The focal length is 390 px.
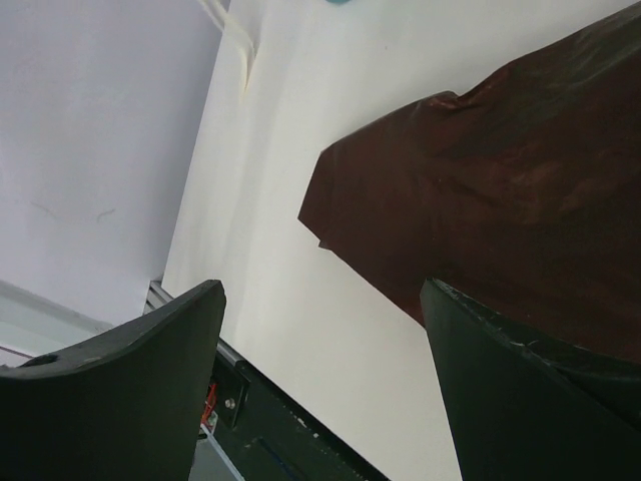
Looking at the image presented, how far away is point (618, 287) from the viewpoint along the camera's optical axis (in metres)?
0.21

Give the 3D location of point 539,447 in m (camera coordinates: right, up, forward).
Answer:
(0.039, -0.037, 0.070)

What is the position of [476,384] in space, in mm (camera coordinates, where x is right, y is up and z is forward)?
(38, -35, 97)

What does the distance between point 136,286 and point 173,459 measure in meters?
0.77

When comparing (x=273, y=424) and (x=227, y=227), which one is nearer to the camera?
(x=273, y=424)

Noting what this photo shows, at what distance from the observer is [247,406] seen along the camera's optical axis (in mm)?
508

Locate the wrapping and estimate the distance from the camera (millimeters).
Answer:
[501,190], 263 millimeters

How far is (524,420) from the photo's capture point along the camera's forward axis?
0.242ft

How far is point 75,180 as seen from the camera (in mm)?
680

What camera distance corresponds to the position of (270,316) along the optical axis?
1.661ft

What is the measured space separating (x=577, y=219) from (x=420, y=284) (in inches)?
4.51

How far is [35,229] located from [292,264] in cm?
48.7

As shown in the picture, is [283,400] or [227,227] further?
[227,227]

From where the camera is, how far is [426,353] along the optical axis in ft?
1.10

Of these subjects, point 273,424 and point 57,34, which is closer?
point 273,424

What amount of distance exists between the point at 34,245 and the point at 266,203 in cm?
43.6

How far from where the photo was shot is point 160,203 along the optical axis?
30.79 inches

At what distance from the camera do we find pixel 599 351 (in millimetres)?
213
